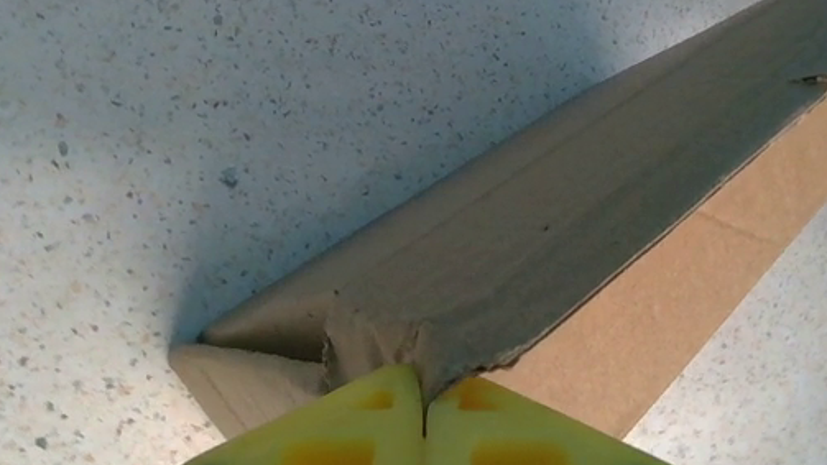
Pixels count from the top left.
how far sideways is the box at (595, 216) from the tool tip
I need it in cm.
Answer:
It comes to 3.5 centimetres right.
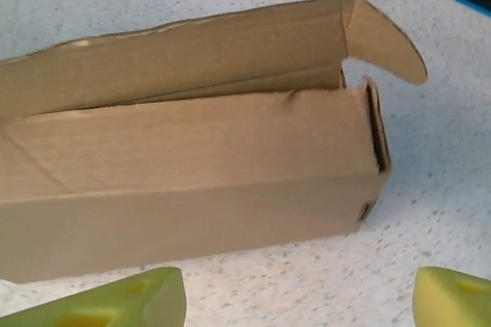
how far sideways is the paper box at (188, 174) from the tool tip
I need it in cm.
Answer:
It comes to 5.2 centimetres left.
